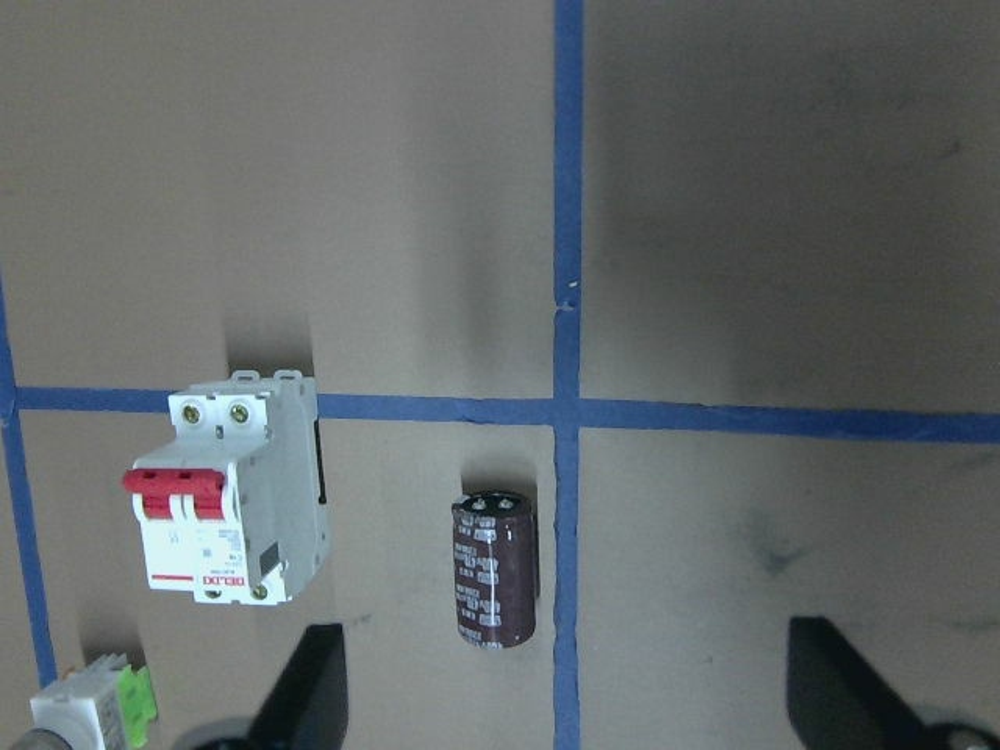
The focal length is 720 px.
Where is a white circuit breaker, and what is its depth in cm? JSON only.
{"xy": [227, 499], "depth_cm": 22.6}
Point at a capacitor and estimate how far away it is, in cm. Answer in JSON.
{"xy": [494, 532], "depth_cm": 25.9}
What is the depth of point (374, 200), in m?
0.271
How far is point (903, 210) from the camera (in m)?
0.245
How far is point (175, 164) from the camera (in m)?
0.279
